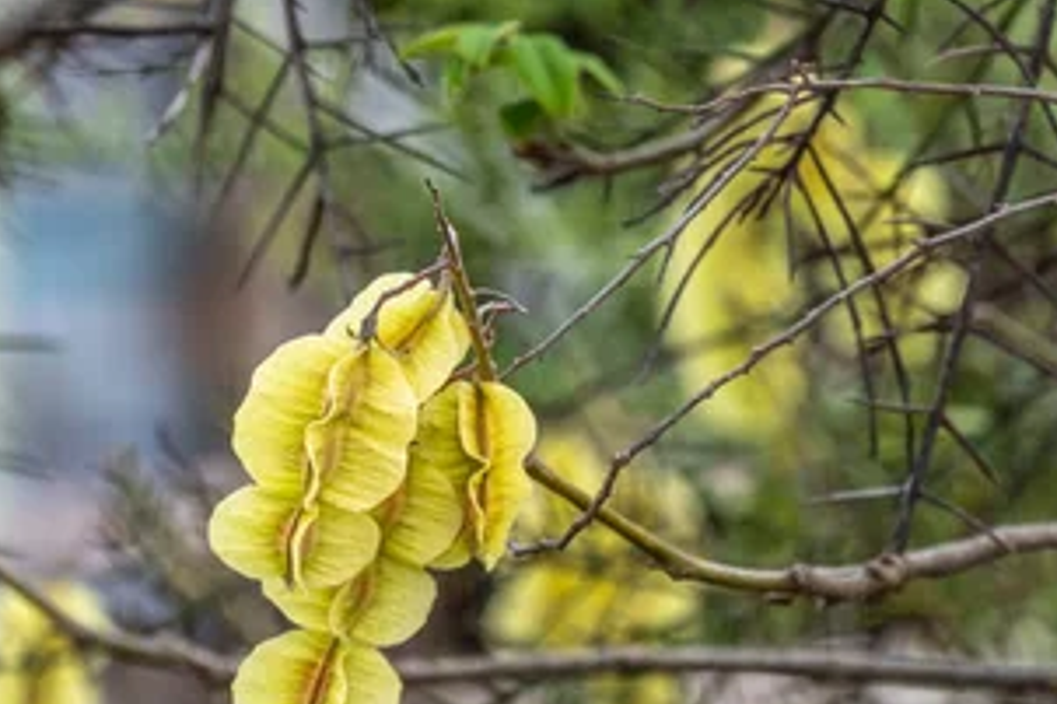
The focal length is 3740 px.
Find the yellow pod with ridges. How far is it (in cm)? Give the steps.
Location: (327, 422)
Opposite edges: (232, 425), (414, 418)
Size in the image = sqrt((414 - 232)**2 + (425 - 418)**2) = 182 px
Real size ~ 4.0 cm
Depth = focal length * real size / size in the image = 3740 * 4.0 / 182 = 82.2 cm
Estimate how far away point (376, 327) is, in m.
0.827
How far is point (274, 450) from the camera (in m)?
0.829
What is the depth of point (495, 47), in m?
1.054
